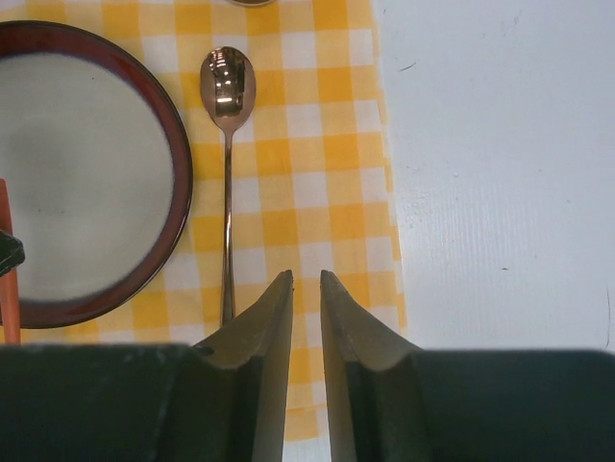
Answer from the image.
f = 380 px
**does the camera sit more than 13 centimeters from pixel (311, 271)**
Yes.

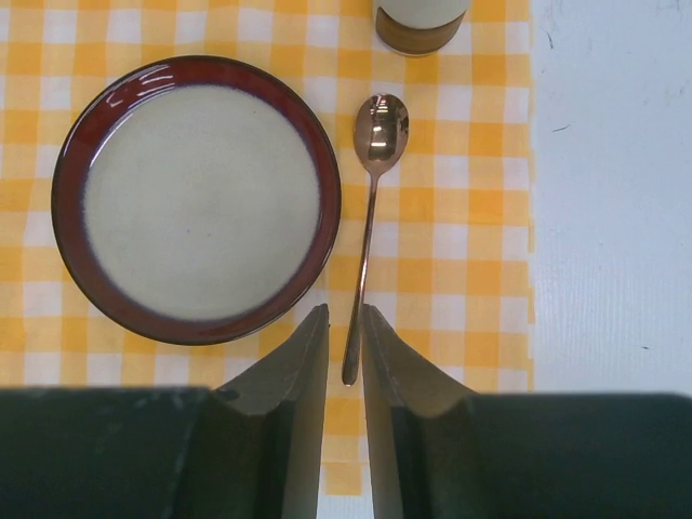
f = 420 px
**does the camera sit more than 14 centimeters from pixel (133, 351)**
Yes.

